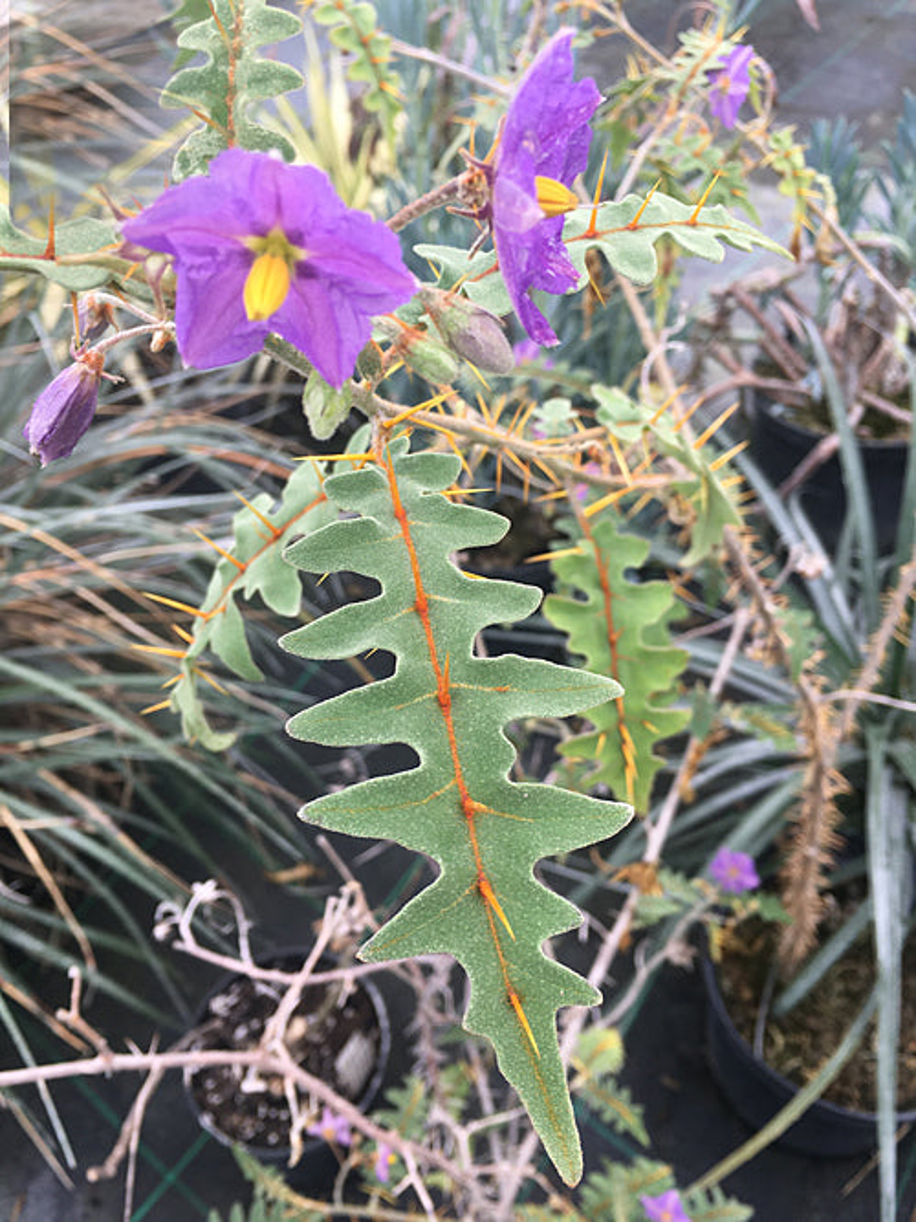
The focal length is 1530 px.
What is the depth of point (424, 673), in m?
0.248
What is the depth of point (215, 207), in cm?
22.4
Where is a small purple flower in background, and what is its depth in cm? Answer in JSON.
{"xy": [537, 180], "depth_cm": 24.9}
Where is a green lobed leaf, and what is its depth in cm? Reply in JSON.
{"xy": [458, 761], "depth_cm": 23.9}
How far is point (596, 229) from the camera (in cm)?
28.2
